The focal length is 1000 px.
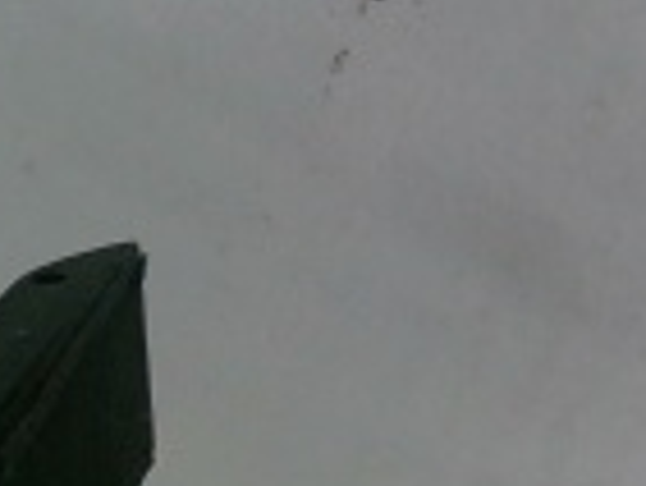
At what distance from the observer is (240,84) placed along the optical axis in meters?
0.17

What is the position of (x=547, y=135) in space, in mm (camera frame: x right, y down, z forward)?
(38, -18, 167)

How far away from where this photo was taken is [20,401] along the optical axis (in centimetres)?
7.4

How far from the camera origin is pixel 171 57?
17.0cm

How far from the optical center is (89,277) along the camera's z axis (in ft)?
0.31

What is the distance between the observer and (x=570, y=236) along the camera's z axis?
16.9 centimetres

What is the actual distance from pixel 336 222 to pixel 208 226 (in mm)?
22

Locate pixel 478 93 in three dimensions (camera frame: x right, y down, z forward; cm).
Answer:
(2.6, -2.5, 16.6)

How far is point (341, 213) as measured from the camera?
0.17m

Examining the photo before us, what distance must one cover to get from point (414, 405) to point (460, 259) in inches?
1.10

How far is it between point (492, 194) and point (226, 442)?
0.215ft

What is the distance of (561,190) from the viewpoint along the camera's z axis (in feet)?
0.55

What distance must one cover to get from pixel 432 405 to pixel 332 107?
56 millimetres

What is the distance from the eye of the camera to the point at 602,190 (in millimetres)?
167

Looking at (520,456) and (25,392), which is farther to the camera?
(520,456)

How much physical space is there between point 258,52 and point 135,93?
0.88 inches

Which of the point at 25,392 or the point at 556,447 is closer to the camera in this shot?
the point at 25,392

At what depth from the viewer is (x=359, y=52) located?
0.548 ft

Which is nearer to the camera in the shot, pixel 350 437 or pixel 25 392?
pixel 25 392

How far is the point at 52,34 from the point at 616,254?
0.10 m

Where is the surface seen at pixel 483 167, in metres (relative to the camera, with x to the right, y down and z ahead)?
(0.028, -0.013, 0.169)
